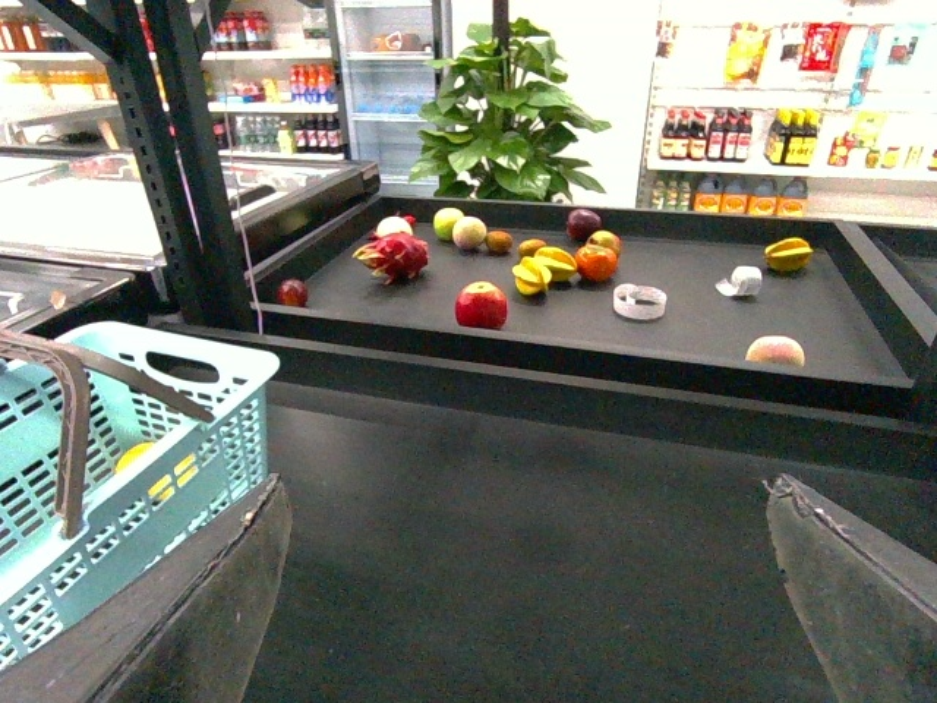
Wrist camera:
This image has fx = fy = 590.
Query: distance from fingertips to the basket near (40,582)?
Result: 16.4 inches
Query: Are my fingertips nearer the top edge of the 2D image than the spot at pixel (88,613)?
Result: yes
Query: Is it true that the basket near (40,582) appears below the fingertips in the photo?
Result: yes
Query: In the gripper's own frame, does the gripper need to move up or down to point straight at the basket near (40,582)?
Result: down
